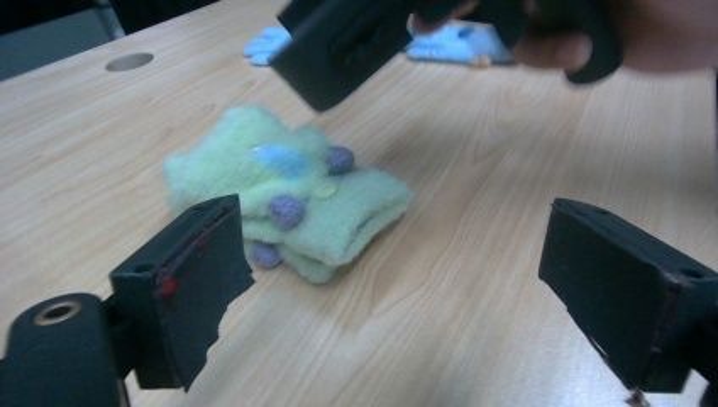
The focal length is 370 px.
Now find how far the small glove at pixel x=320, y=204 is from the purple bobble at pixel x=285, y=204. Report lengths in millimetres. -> approx. 17 millimetres
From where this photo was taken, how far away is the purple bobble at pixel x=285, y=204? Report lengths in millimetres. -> approx. 163 millimetres
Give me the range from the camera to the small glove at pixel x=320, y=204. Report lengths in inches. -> approx. 6.7 inches
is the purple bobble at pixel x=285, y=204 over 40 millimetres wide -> no
